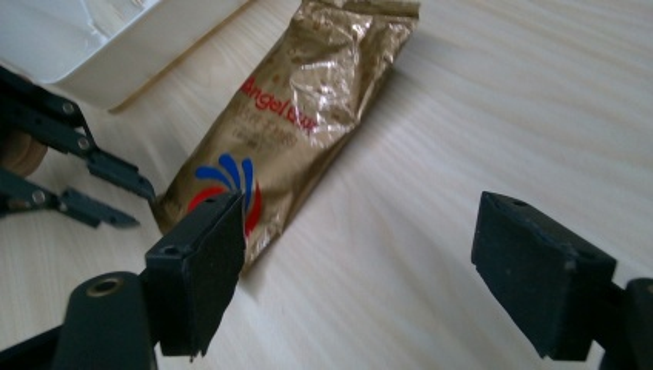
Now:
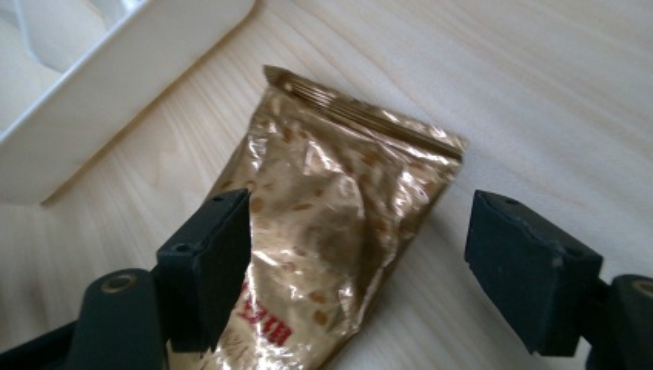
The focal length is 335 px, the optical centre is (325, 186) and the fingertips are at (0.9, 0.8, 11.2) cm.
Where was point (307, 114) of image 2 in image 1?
[330, 10]
